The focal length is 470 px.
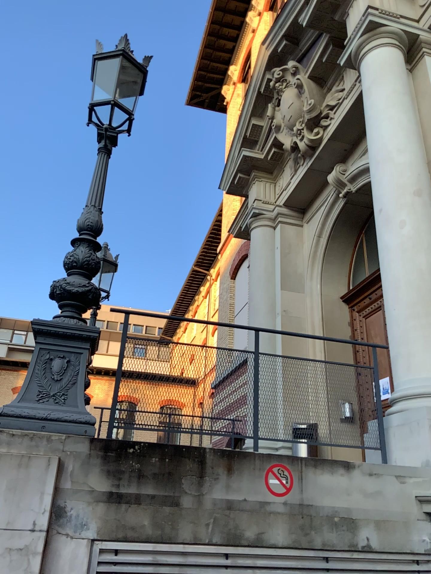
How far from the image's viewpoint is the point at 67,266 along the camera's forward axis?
355 cm

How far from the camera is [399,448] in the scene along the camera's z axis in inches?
149

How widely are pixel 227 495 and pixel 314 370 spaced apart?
1319 millimetres

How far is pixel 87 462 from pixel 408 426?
8.16 feet

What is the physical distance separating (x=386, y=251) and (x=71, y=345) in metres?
3.08

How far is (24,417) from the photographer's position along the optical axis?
2912 mm

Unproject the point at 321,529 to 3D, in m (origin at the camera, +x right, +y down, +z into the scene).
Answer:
(0.68, 1.59, 3.04)

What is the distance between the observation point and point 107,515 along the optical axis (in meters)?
2.75

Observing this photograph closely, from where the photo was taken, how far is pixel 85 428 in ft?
9.77

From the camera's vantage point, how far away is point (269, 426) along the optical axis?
12.0 feet

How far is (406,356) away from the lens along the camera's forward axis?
4074mm

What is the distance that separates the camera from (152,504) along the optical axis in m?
2.84

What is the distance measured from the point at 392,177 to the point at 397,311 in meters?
1.46

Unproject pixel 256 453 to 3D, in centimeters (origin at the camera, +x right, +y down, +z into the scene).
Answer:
(28, 116, 320)

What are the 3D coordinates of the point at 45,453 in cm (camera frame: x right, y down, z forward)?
(-98, 99, 274)

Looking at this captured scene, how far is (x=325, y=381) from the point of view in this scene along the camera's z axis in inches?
153

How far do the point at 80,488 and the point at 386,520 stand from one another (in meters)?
2.00
